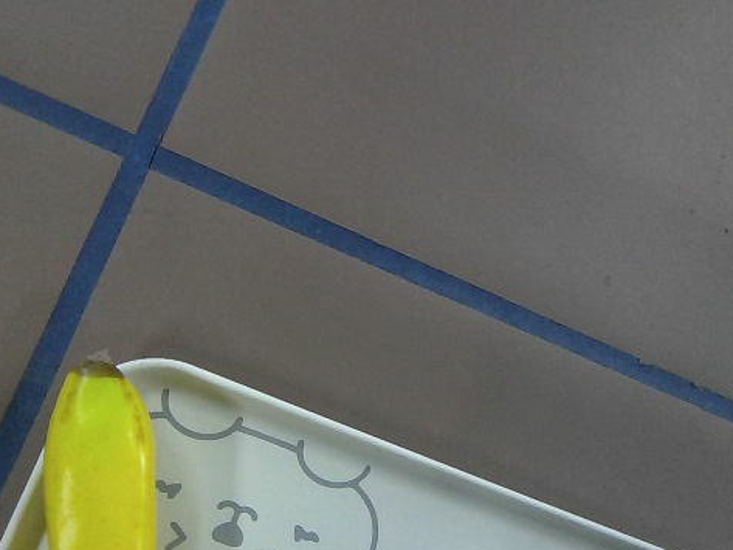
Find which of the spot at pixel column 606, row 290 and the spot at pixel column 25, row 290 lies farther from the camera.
spot at pixel column 606, row 290

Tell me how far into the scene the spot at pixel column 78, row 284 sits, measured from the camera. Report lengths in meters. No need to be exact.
0.27

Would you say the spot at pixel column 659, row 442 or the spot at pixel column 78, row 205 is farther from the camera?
spot at pixel column 659, row 442

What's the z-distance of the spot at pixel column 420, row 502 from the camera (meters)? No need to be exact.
0.29

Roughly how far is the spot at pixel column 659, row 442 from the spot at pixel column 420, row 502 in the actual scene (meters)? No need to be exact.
0.12

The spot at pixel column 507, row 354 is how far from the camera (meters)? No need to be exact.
0.31

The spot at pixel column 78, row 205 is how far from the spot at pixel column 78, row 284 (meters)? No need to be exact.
0.03

